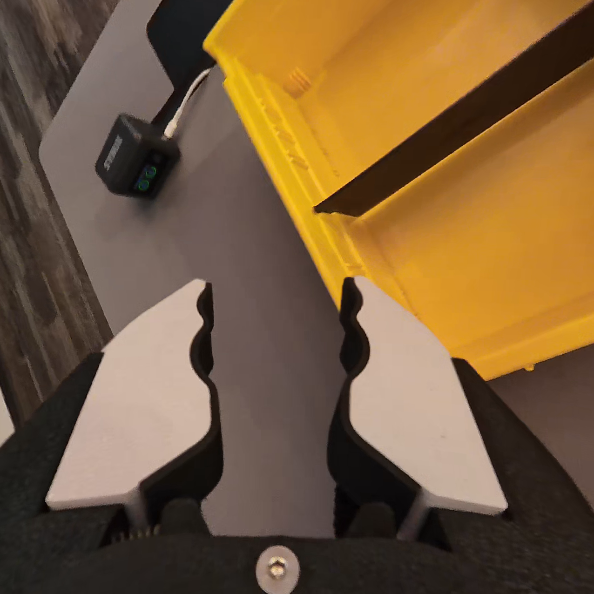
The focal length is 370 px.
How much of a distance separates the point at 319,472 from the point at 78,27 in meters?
2.151

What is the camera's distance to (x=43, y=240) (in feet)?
6.488

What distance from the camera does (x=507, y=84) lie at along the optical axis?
0.726ft

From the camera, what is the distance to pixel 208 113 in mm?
401

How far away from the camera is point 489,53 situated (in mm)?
273

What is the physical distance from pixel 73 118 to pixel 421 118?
1.576 feet

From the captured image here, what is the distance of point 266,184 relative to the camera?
0.371 metres

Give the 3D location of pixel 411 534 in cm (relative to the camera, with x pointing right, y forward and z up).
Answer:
(2.0, 6.5, -4.2)

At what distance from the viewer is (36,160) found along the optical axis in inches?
76.78

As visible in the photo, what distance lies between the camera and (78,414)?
7.3 centimetres

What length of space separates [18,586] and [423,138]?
0.836 ft

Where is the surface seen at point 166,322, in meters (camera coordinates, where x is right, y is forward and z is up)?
(-0.036, 0.101, -0.007)

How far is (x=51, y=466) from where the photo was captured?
0.063 m

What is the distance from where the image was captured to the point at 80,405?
75 mm

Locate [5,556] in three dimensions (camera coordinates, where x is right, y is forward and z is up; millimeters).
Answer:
(-42, 51, -37)

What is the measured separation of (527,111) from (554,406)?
0.203m
